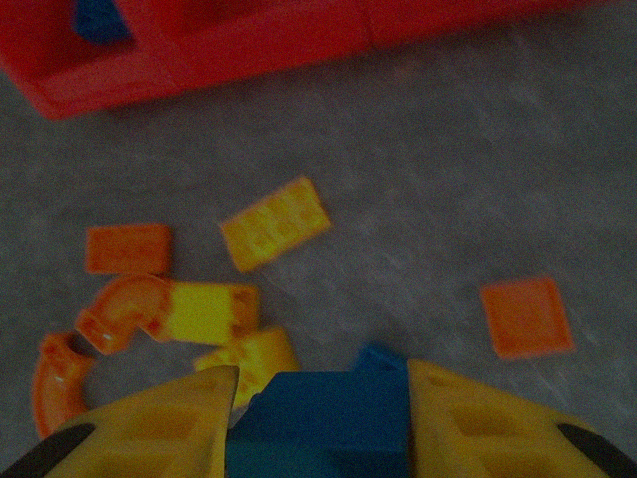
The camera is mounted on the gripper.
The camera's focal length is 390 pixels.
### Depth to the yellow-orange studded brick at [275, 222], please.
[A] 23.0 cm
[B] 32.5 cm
[A] 23.0 cm

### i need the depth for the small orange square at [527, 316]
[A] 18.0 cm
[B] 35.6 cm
[A] 18.0 cm

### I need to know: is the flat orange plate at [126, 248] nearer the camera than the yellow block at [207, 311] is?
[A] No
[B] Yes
[A] No

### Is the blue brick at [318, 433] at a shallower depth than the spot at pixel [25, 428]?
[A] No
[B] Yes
[B] Yes

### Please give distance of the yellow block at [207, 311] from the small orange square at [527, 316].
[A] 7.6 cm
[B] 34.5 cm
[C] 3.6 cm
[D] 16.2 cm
[D] 16.2 cm

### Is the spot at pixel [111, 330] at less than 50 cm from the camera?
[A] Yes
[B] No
[A] Yes

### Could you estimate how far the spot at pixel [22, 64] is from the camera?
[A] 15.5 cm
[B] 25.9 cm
[B] 25.9 cm

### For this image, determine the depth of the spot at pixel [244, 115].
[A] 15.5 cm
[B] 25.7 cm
[B] 25.7 cm

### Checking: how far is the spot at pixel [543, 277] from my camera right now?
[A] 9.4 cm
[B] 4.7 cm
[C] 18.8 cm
[C] 18.8 cm

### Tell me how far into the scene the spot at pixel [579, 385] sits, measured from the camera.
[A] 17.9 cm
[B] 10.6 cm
[A] 17.9 cm

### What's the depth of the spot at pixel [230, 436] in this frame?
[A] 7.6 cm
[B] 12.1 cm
[A] 7.6 cm

